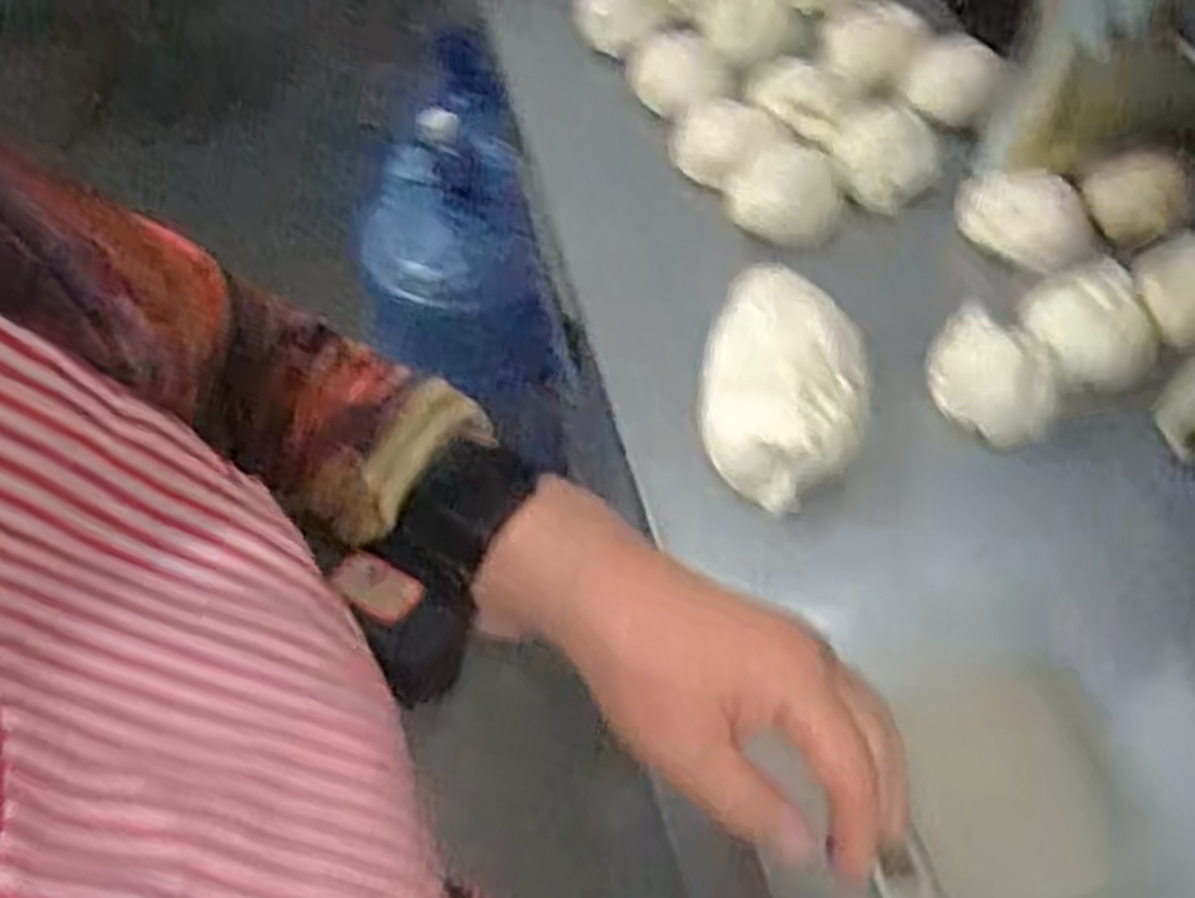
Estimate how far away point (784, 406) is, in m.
0.610
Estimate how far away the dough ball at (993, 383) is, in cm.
64.5
